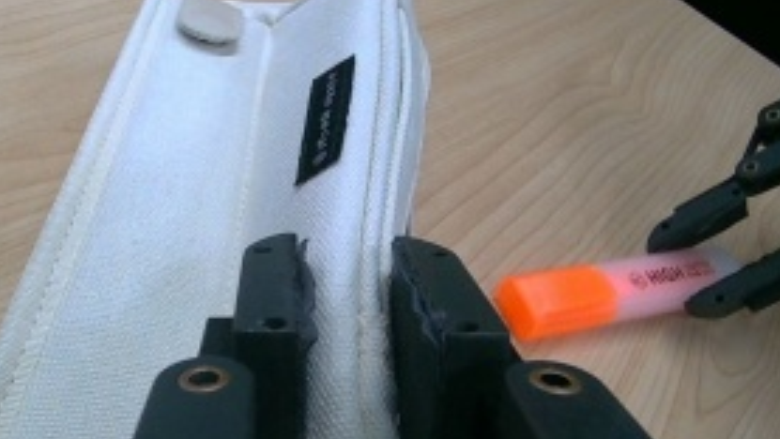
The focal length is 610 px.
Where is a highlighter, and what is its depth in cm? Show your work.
Pixel: (570, 299)
Endpoints: (613, 263), (623, 319)
Size in the image = √((623 − 613)² + (319 − 263)²) = 57 px
Actual size ≈ 2.2 cm
Depth = focal length × actual size / size in the image = 610 × 2.2 / 57 = 23.5 cm
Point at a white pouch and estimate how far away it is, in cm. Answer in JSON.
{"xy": [212, 167], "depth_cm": 21.1}
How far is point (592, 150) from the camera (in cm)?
31.0
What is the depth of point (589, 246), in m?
0.266
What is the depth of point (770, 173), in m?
0.235
